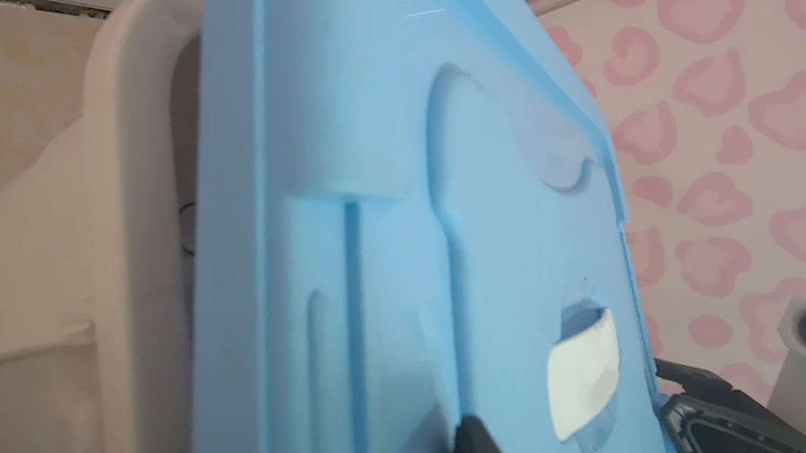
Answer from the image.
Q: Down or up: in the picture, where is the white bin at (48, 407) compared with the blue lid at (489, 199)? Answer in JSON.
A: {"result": "down"}
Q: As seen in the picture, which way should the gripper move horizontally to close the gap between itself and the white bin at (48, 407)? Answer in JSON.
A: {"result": "left"}
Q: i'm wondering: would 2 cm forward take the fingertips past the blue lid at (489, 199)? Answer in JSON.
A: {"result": false}
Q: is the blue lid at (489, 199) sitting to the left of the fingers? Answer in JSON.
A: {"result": false}
